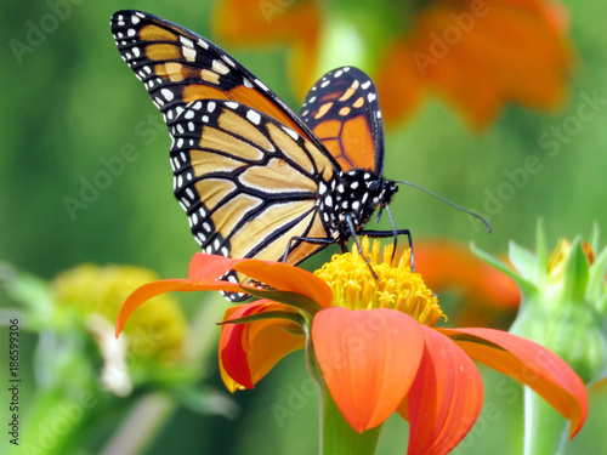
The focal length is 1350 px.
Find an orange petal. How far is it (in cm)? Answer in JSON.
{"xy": [528, 368], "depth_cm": 19.8}
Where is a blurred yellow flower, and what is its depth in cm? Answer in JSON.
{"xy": [112, 296], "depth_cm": 29.3}
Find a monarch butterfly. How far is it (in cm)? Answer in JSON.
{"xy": [259, 147], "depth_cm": 27.6}
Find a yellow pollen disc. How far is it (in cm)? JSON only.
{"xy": [381, 288], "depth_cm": 22.5}
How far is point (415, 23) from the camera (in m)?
0.32
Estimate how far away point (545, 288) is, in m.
0.22
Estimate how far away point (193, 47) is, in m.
0.26
